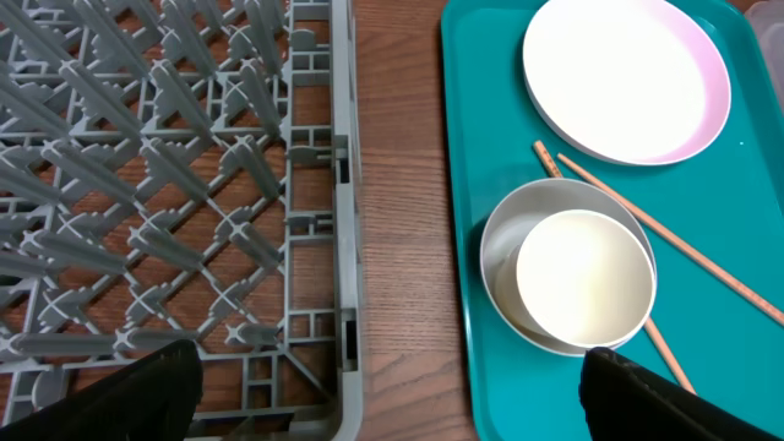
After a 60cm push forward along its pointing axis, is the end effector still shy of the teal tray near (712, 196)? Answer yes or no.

No.

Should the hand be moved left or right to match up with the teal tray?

Right.

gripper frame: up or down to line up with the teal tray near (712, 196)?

Down.

